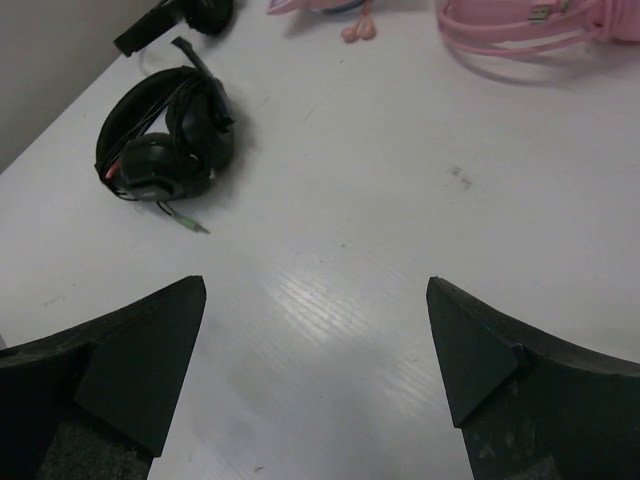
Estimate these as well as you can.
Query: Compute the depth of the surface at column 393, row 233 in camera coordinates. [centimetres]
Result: Approx. 32.6 centimetres
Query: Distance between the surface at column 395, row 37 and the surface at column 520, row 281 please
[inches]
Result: Approx. 11.7 inches
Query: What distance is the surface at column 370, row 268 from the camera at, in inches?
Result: Approx. 12.5 inches
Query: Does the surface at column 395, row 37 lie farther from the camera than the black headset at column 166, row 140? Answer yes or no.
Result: Yes
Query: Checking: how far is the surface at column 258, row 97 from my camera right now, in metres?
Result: Approx. 0.450 metres
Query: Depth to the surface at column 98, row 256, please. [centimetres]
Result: Approx. 41.7 centimetres
